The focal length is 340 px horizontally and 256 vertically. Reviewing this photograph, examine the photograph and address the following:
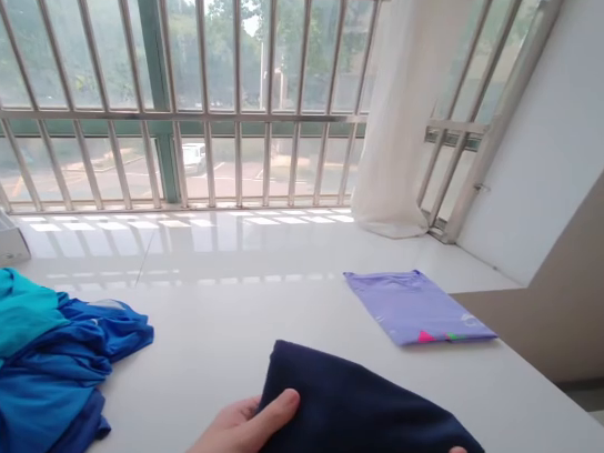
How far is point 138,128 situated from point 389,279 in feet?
3.248

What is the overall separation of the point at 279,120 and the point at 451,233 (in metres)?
0.731

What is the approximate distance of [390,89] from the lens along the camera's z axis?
3.519ft

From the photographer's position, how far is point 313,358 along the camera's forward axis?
0.290m

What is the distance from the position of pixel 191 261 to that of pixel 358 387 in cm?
130.6

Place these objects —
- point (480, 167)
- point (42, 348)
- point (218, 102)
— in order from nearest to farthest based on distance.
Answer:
point (42, 348) < point (480, 167) < point (218, 102)

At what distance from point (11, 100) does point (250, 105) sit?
2.287ft

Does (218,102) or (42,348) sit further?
(218,102)

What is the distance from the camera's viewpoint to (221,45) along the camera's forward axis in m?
1.005

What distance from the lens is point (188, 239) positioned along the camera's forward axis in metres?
1.377

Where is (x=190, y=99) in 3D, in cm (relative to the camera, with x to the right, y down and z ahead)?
(-35.0, -51.8, 106.9)

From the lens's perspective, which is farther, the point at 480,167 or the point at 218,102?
the point at 218,102

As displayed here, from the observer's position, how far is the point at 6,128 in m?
0.978

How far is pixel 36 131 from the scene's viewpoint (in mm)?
1010

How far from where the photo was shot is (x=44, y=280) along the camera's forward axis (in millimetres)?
1464

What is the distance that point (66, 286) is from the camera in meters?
1.485

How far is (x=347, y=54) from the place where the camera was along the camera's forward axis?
1.102 metres

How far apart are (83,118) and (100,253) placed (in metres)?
0.698

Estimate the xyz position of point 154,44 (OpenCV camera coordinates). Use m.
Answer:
(-0.419, -0.678, 0.977)

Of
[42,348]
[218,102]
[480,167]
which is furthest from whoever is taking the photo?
[218,102]

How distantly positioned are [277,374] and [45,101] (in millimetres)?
1201

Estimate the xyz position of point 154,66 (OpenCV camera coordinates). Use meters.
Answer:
(-0.440, -0.624, 1.018)
